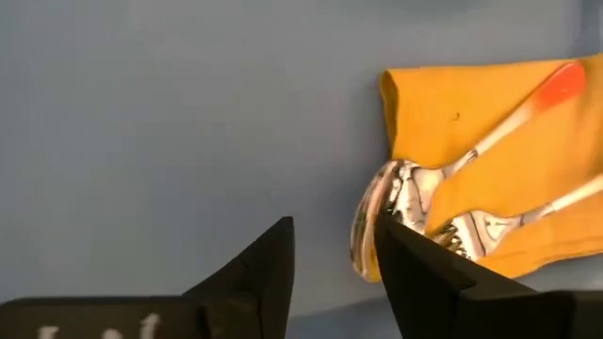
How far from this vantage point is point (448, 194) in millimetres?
152

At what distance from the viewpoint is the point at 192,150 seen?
0.125 metres

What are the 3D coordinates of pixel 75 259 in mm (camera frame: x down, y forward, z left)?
(32, 110, 83)

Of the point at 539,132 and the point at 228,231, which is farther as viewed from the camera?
the point at 539,132

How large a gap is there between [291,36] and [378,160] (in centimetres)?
7.3

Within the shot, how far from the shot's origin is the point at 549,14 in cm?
19.9

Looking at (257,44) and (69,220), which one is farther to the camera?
(257,44)

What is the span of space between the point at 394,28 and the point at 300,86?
0.208 ft

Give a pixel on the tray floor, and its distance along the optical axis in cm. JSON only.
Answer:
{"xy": [188, 112], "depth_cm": 12.4}

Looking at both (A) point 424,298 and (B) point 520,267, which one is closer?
(A) point 424,298

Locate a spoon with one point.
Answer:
(378, 212)

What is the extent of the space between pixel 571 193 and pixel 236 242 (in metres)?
0.194

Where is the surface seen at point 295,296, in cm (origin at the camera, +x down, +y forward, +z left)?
(5.7, 14.0, 0.4)

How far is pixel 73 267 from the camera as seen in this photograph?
110 millimetres

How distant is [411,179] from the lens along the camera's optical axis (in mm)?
140

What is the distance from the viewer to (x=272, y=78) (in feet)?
0.449

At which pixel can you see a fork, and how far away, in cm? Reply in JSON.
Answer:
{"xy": [480, 226], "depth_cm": 15.5}

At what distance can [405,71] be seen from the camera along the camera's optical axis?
0.494ft

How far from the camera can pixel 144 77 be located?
118 mm

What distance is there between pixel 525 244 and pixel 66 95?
0.229 m
